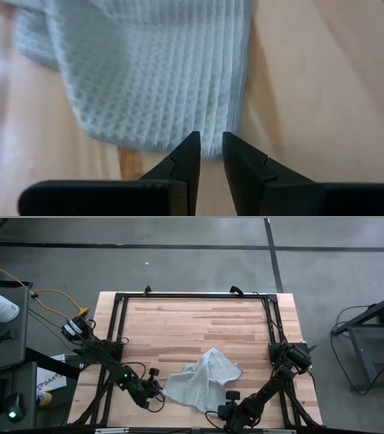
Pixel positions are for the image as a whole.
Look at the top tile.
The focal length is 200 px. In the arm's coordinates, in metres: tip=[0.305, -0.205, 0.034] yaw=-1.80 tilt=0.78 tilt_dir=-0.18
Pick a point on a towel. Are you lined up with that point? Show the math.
Towel: pixel (157, 71)
Where the gripper would land, going straight down: (210, 151)
Error right in the picture: about -0.039 m
Error up in the picture: about 0.061 m
Picture right, in the arm's axes = (cos(yaw), sin(yaw)) = (cos(-1.80), sin(-1.80)) = (-0.227, -0.974)
Picture up, in the arm's axes = (-sin(yaw), cos(yaw)) = (0.974, -0.227)
Move = error right * picture right + error up * picture up = -0.039 * (-0.227, -0.974) + 0.061 * (0.974, -0.227) = (0.068, 0.024) m
New position = tip + move = (0.305, -0.205) + (0.068, 0.024) = (0.373, -0.181) m
Length of the move = sqrt(0.068^2 + 0.024^2) = 0.072 m
Lined up (within 0.02 m)? 0.072 >= 0.02, so no
